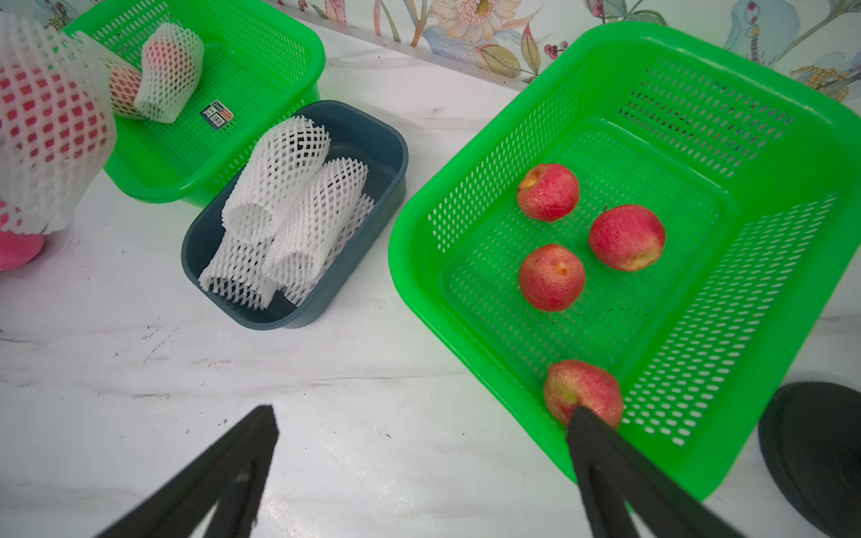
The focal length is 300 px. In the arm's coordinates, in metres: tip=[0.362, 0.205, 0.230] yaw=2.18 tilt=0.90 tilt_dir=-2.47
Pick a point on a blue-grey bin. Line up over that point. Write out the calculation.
Blue-grey bin: at (373, 135)
Going straight down, the gripper lands at: (441, 415)
Gap right in the image ≈ -0.074 m
Gap up in the image ≈ 0.284 m
Image right, in the arm's axes = (cos(yaw), sin(yaw)) = (cos(2.18), sin(2.18)) = (-0.572, 0.820)
Image up, in the arm's axes = (-sin(yaw), cos(yaw)) = (-0.820, -0.572)
Move = gap right · image right + gap up · image up = -0.074 · (-0.572, 0.820) + 0.284 · (-0.820, -0.572) = (-0.191, -0.223) m
Goal = tip + move = (0.362, 0.205) + (-0.191, -0.223) = (0.171, -0.018) m
Length of the move = √((-0.191)² + (-0.223)²) = 0.294 m
Lined up before the move (within 0.02 m)? 0.294 ≥ 0.02, so no
